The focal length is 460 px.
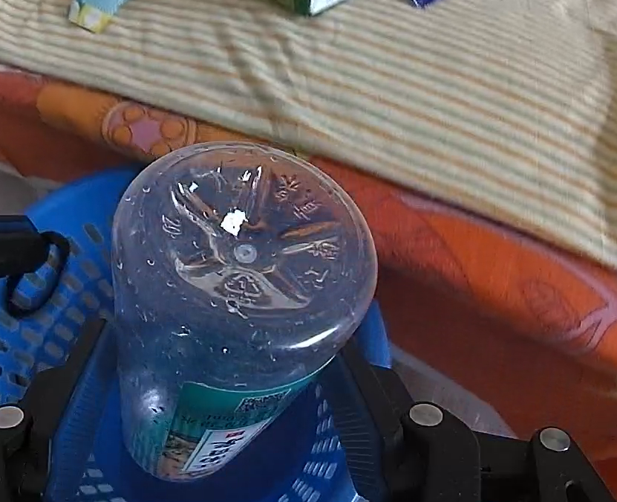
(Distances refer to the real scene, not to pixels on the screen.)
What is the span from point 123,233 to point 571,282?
184mm

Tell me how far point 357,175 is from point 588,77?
0.168m

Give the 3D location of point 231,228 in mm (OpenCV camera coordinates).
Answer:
(-16, -5, 94)

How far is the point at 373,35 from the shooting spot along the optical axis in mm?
229

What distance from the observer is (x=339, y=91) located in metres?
0.214

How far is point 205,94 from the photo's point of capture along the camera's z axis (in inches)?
8.39

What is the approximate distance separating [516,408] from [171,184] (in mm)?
275

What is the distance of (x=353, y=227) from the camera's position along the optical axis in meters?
0.100

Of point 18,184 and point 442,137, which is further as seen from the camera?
point 18,184

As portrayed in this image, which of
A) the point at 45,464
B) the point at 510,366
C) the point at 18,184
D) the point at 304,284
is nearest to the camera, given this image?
the point at 45,464

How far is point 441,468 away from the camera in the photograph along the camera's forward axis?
0.226 feet

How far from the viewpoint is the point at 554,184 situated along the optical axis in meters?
0.197

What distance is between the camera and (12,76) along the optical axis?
22.6 centimetres

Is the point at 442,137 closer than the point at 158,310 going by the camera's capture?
No

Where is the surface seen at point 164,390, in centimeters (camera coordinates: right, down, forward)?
(-3.2, 3.2, 9.8)

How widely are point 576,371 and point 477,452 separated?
170 millimetres

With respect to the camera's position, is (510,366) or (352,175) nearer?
(352,175)

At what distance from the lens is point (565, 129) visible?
20.9 cm

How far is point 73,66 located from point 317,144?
14.9 centimetres

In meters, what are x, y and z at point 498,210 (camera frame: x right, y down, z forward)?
(0.084, -0.016, 0.189)

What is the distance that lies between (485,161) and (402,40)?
83 mm

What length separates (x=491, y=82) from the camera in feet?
0.718

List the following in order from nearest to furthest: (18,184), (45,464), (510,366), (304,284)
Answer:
(45,464)
(304,284)
(510,366)
(18,184)
